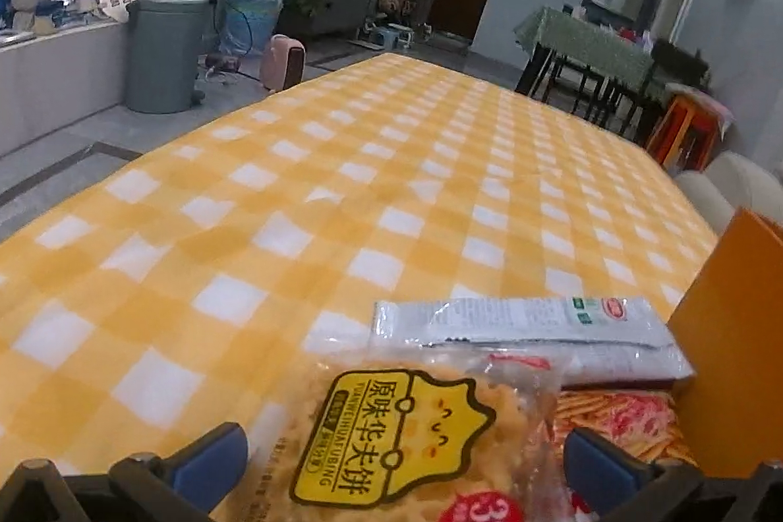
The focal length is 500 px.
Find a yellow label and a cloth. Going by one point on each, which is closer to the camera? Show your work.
Yellow label: at (408, 455), depth ≈ 12.9 cm
Cloth: at (349, 178), depth ≈ 34.8 cm
Depths: 12.9 < 34.8
Closer: yellow label
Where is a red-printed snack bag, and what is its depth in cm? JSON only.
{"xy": [626, 422], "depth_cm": 16.3}
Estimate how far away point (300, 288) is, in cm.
23.3
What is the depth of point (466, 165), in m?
0.44
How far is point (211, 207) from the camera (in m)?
0.27
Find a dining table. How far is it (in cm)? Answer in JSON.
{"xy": [600, 53], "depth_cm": 266.8}
